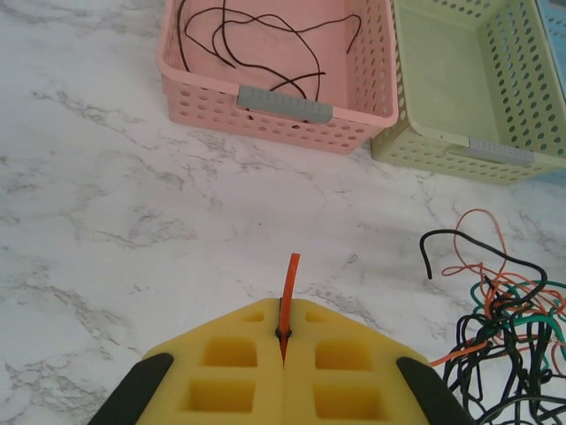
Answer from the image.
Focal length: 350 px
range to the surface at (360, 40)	400 mm
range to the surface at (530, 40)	438 mm
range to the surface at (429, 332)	339 mm
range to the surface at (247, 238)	320 mm
